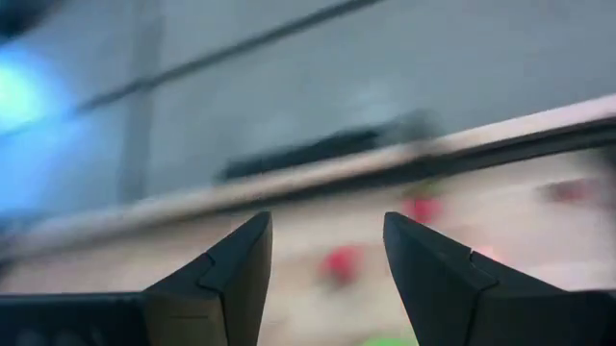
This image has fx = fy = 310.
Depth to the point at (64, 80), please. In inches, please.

89.2 in

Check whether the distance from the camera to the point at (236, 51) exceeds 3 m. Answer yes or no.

no

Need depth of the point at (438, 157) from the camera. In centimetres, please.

30.5 cm

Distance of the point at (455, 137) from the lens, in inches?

13.0 in

